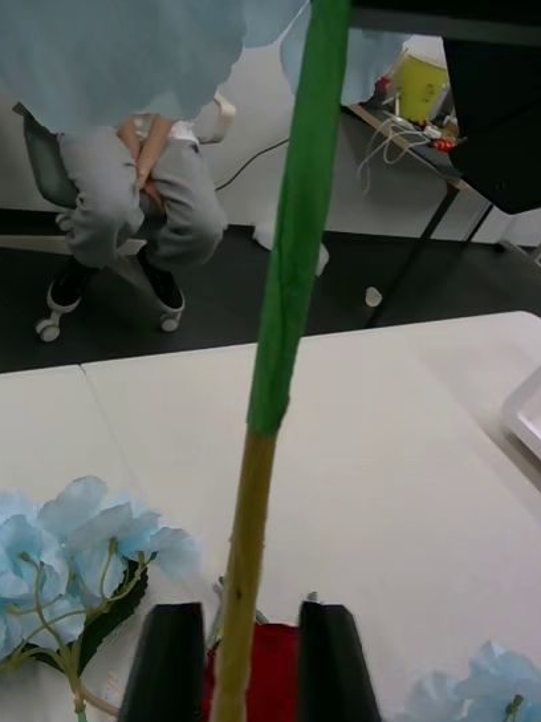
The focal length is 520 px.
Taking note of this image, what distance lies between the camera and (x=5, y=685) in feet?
0.93

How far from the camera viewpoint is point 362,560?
1.437ft

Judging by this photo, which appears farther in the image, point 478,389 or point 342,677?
point 478,389

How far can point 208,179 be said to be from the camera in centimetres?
139.6

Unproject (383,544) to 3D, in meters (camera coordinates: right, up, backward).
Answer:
(0.099, -0.162, -0.460)

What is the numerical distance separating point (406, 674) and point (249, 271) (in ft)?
6.35

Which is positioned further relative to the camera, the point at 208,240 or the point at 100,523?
the point at 208,240

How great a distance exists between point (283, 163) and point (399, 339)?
70.74 inches

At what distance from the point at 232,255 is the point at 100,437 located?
1.90 m

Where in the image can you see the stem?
[269, 373]

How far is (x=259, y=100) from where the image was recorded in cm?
203.4

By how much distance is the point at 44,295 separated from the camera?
5.319ft

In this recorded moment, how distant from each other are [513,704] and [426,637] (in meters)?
0.10

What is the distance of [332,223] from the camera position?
2.71 meters

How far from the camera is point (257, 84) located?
6.517 feet

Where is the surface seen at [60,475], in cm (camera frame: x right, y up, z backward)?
(-16.1, -8.8, -39.3)

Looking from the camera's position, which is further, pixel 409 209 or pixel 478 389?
pixel 409 209

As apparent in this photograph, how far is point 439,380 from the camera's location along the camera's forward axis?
69.9 centimetres
